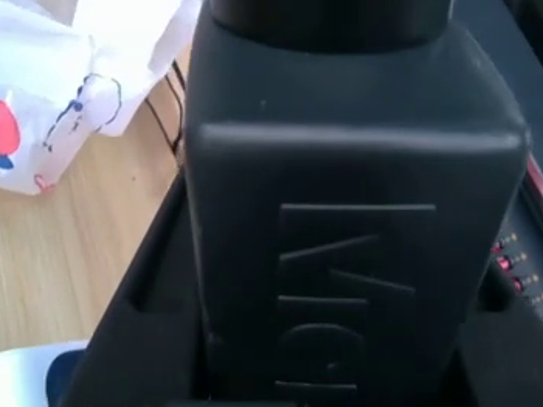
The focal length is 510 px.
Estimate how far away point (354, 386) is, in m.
0.072
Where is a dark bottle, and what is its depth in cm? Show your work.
Pixel: (357, 134)
Edges: (186, 162), (525, 162)
Size in the image = 525 - 186 = 339 px
Real size ~ 3.3 cm
Depth = focal length * real size / size in the image = 510 * 3.3 / 339 = 5.0 cm
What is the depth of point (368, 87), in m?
0.052
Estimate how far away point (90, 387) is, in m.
0.067
